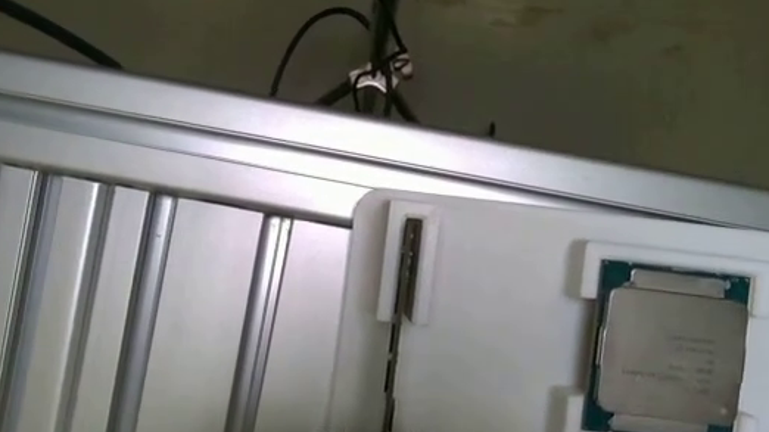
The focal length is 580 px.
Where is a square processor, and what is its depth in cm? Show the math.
Position in the image: (668, 356)
Endpoints: (596, 345), (743, 363)
Apparent size = √((743 − 596)² + (363 − 345)²) = 148 px
Real size ≈ 4.4 cm
Distance = focal length × real size / apparent size = 580 × 4.4 / 148 = 17.2 cm
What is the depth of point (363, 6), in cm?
107.9
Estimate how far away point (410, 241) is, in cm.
16.4
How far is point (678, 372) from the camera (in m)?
0.17
